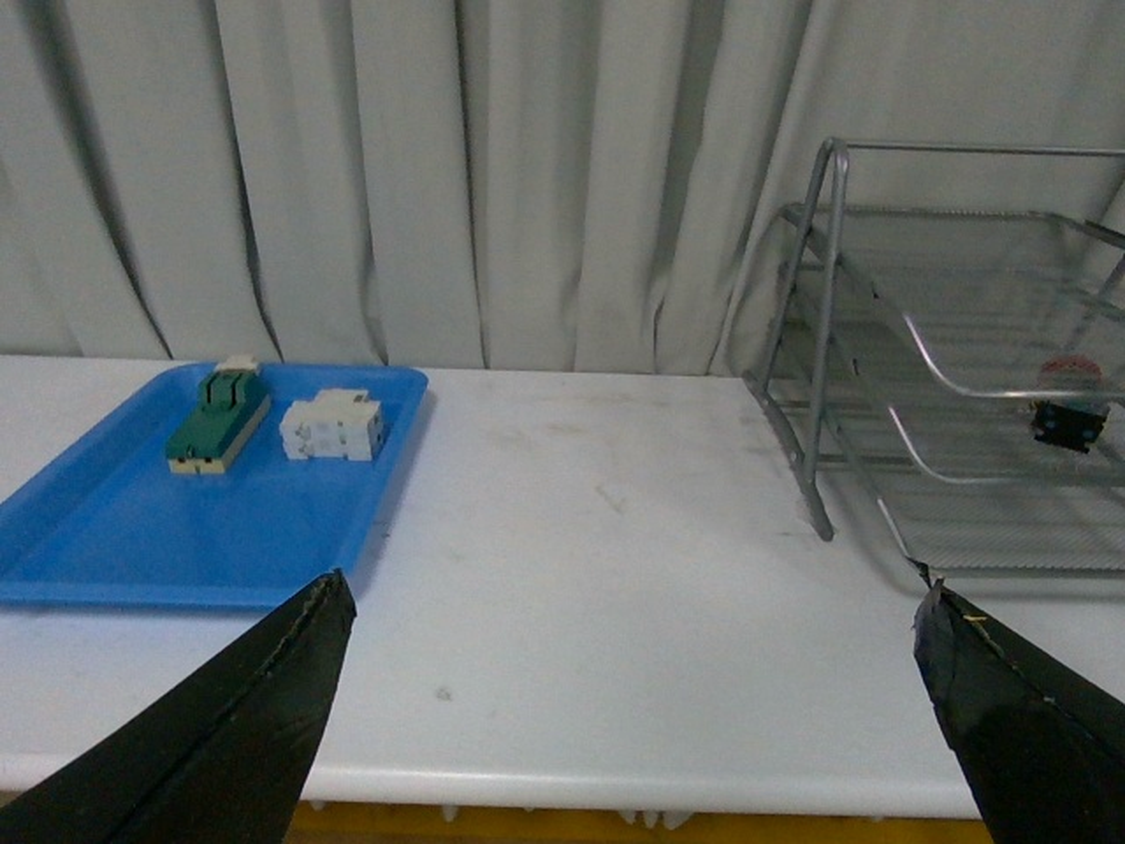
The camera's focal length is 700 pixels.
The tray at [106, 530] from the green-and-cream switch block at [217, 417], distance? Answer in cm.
I'd say 13.1 centimeters.
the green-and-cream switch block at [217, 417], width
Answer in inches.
Around 2.2 inches across.
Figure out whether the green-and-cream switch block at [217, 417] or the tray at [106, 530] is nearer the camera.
The tray is in front.
